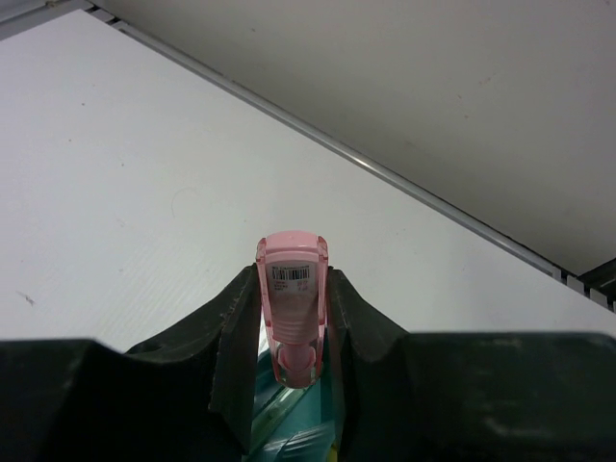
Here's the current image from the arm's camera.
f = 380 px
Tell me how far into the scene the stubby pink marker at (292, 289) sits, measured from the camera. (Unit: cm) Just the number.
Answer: 13.8
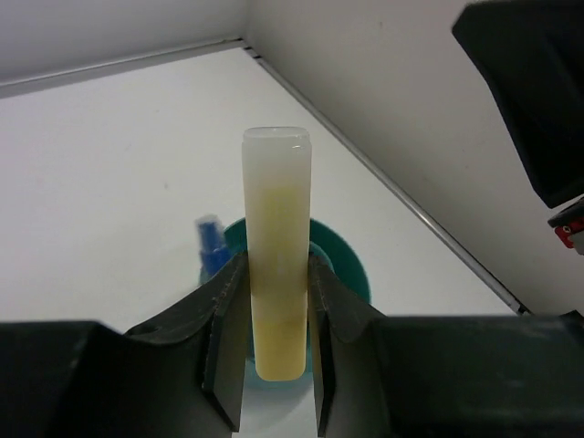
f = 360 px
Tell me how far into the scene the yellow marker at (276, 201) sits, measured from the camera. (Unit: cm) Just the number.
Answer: 12.4
